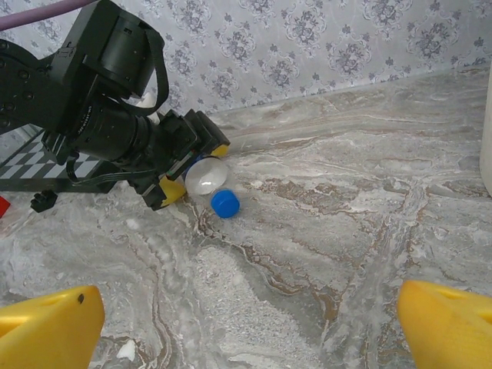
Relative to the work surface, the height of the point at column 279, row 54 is 0.067 m.
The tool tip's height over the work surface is 0.176 m.
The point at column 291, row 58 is 0.056 m above the work surface.
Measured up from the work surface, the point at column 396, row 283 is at 0.000 m.
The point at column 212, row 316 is 0.000 m above the work surface.
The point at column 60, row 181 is 0.034 m above the work surface.
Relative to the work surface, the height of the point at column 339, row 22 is 0.093 m.
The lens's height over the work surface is 0.261 m.
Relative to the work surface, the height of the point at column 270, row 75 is 0.034 m.
